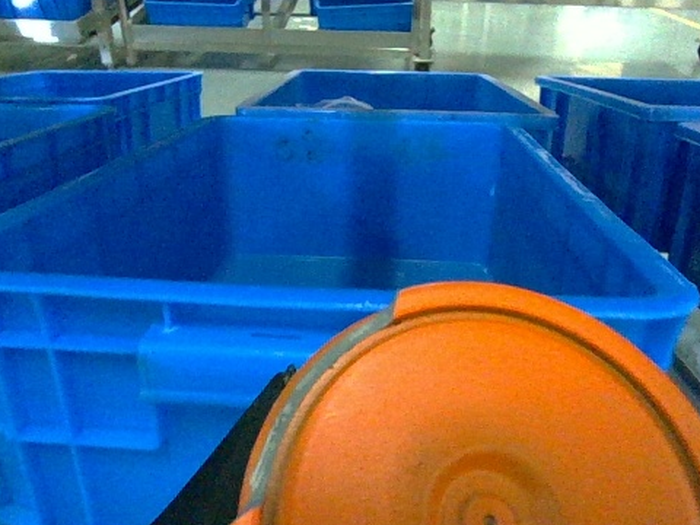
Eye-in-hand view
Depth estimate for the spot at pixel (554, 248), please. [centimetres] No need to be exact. 38 cm
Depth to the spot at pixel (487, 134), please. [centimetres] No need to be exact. 59 cm
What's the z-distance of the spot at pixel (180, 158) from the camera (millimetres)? 512 mm
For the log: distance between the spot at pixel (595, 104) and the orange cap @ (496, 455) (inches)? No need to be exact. 31 in
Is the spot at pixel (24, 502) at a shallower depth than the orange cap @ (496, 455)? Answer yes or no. no
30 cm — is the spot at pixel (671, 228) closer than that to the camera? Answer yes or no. no
